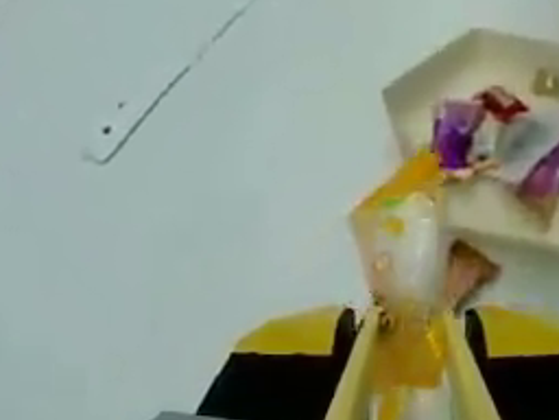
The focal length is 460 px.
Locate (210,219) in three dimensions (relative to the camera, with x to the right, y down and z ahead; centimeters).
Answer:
(-5.4, 0.9, 36.3)

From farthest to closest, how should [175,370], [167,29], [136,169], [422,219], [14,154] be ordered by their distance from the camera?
[167,29], [14,154], [136,169], [175,370], [422,219]

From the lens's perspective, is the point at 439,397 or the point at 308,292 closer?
the point at 439,397

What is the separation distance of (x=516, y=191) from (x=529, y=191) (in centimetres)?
1.0

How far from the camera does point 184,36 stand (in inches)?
19.53

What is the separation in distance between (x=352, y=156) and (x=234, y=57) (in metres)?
0.179

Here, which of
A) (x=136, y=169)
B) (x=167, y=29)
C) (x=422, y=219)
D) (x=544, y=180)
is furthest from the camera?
(x=167, y=29)

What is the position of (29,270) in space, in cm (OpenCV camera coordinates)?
(-23.4, 6.6, 38.1)

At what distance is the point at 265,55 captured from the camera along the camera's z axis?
0.445 m

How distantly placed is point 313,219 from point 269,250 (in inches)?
1.56

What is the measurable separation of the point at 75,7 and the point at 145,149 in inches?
14.05

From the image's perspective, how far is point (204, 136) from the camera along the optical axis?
0.408 metres

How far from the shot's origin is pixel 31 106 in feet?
1.649

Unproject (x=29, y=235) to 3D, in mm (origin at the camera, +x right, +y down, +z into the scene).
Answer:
(-245, 36, 402)

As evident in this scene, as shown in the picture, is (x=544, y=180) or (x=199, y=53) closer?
(x=544, y=180)

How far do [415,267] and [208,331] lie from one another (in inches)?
8.76

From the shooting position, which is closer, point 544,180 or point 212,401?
point 212,401

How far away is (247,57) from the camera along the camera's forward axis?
0.450m

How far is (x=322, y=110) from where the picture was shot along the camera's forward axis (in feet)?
1.283

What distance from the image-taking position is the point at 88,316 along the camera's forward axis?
1.133 ft

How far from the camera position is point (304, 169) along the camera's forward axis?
365 mm

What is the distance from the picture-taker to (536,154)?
290mm

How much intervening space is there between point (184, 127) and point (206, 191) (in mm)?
78
